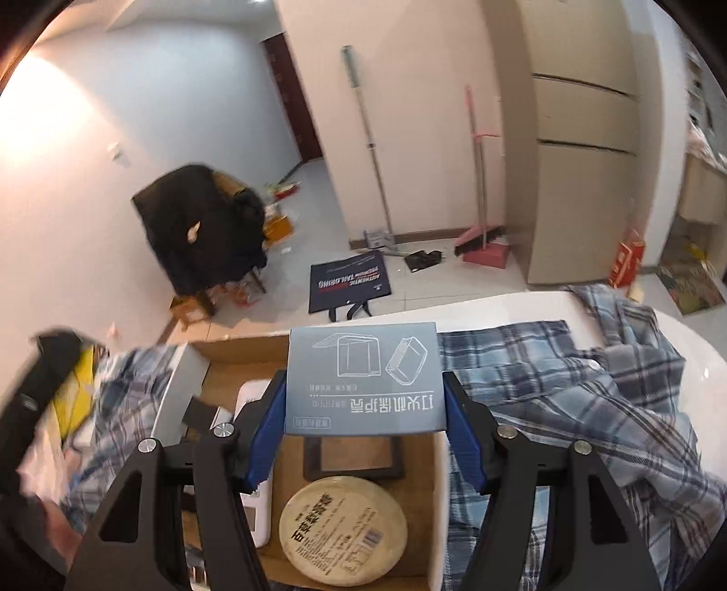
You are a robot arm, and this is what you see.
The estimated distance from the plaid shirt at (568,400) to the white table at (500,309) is 0.12m.
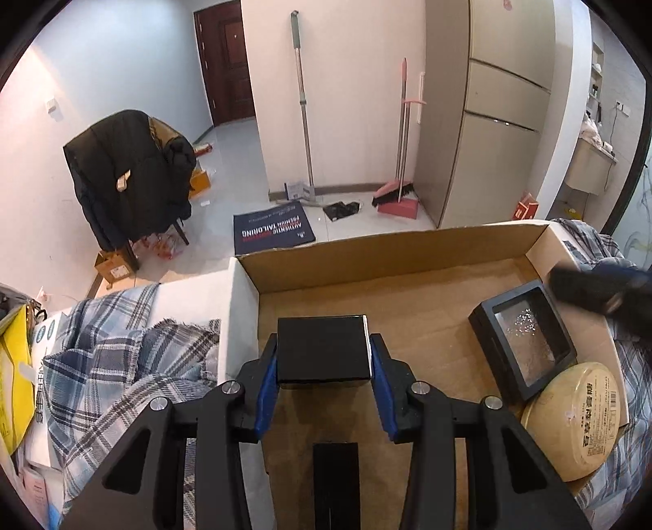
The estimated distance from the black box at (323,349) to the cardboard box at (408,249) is 0.08m.
